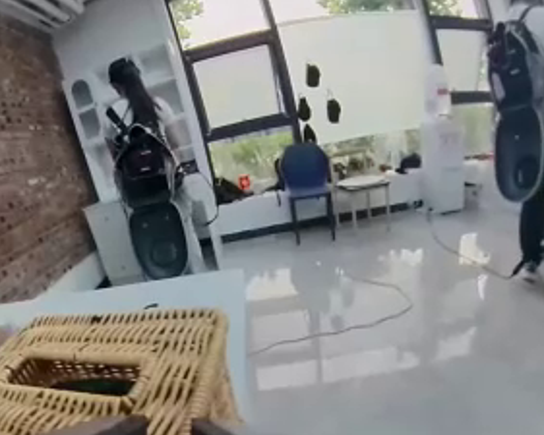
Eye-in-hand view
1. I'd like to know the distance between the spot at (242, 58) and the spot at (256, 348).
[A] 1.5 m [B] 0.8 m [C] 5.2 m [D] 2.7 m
D
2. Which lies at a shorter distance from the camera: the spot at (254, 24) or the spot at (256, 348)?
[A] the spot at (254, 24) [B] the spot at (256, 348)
B
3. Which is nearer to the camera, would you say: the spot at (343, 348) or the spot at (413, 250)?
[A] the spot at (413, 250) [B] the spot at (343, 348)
B
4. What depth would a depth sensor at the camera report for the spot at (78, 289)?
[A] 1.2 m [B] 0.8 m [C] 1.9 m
C
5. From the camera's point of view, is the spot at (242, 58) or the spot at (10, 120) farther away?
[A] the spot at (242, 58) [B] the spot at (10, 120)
A
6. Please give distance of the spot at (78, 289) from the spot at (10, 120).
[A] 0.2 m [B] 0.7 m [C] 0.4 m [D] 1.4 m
D
